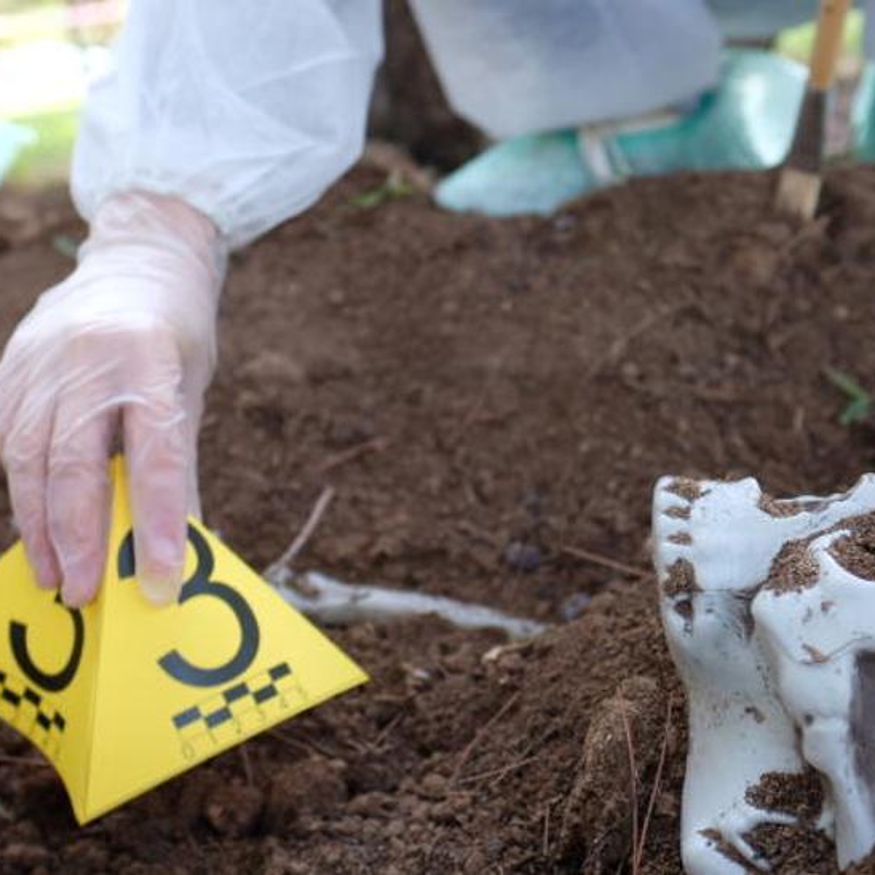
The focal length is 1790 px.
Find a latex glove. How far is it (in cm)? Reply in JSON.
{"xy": [114, 398], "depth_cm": 73.5}
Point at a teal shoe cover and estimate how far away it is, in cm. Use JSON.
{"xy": [639, 146], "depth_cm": 113.2}
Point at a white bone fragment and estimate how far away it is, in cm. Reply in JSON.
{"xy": [387, 604], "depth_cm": 85.3}
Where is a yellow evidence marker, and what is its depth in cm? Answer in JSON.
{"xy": [131, 665], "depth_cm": 70.6}
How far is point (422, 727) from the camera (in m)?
0.75
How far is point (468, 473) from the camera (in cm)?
92.4
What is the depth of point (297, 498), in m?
0.92
